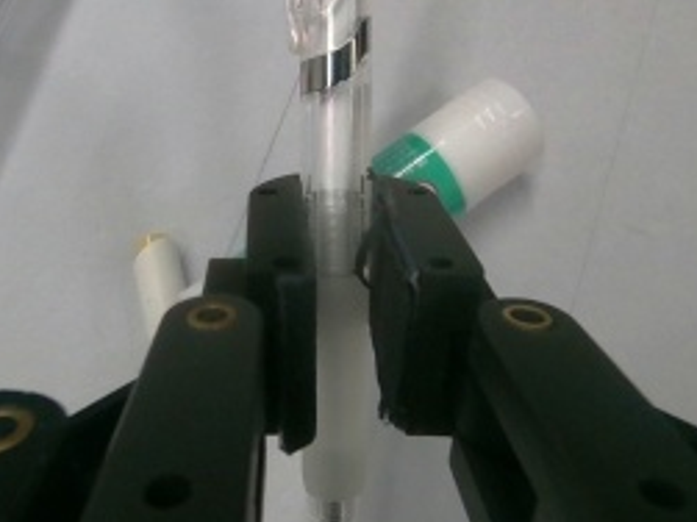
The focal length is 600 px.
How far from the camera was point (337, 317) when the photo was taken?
100 millimetres

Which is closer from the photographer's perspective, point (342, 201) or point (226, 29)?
point (342, 201)

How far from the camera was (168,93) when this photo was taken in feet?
0.591

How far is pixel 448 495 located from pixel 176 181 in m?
0.113

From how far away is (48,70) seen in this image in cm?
18.3

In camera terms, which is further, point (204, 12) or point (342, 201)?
point (204, 12)

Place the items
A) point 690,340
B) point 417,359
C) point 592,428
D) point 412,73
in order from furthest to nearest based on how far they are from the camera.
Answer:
point 412,73 > point 690,340 > point 417,359 > point 592,428

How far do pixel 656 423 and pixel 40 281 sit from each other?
0.514 ft

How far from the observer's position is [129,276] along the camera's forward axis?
6.52 inches

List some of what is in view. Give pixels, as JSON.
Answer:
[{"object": "clear pen", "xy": [334, 162]}]

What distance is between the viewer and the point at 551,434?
0.205 feet

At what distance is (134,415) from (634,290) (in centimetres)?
14.2

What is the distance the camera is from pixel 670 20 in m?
0.185

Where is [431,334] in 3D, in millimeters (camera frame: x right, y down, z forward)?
(11, 10, 85)

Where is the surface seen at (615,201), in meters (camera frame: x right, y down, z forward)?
(0.072, -0.016, 0.171)

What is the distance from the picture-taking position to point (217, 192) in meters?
0.172

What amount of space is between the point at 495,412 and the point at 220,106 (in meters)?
0.135

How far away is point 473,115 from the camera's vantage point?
151 mm
